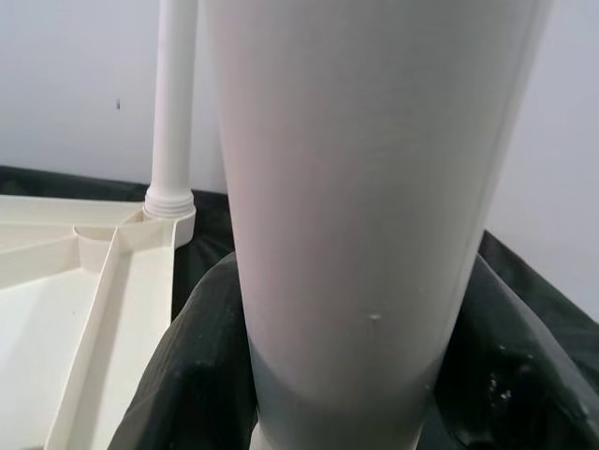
In camera coordinates, point (430,46) has a depth of 0.04 m.
The distance of point (430,46) from point (159,45) is about 0.39 m.
Along the optical axis, point (39,191) is offset behind point (159,45) by 0.07 m.
Seen from the camera, point (123,257) lies at a depth of 0.36 m.
Between point (458,22) and point (246,337), the object deeper in the scene is point (246,337).
